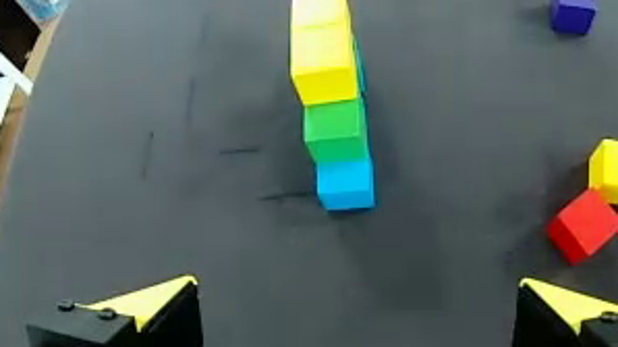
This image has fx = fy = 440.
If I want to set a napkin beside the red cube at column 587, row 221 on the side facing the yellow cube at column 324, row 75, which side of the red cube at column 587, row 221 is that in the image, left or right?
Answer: Left.
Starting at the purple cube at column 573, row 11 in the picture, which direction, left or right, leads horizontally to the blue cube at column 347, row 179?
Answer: Left.
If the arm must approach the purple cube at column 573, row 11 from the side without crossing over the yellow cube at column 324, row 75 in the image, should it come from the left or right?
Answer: Right.
